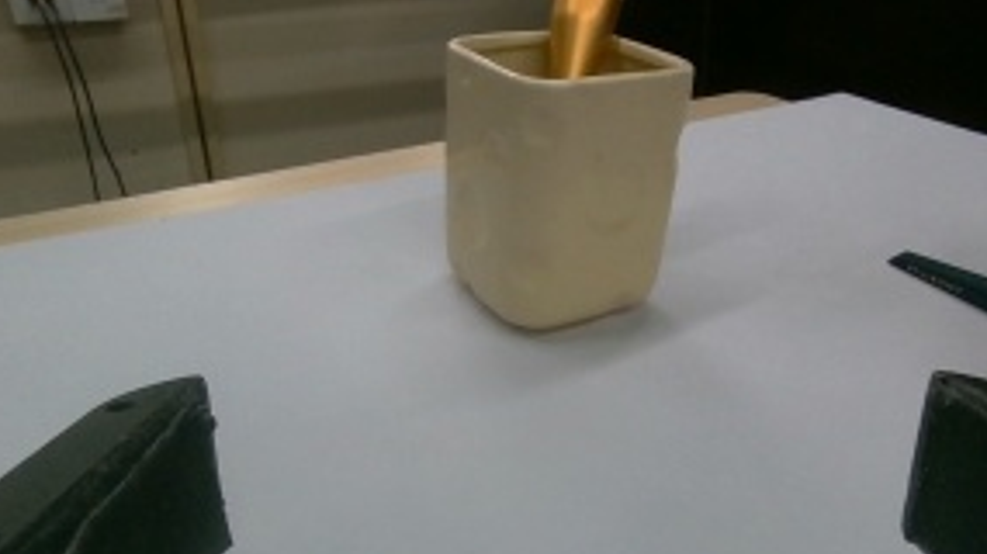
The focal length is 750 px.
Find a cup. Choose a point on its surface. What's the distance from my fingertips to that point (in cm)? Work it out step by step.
Where the fingertips would meet: at (553, 406), depth ≈ 11.4 cm
Cup: at (562, 178), depth ≈ 28.2 cm
Ahead = object depth - fingertip depth = 28.2 - 11.4 = 16.8 cm
Right of the fingertips ≈ 1.8 cm
Down from the fingertips ≈ -7.4 cm
Distance = √(ahead² + right² + down²) = √(16.8² + 1.8² + (-7.4)²) = 18.4 cm
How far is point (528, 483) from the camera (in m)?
0.25
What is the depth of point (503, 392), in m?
0.29
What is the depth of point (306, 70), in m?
1.49
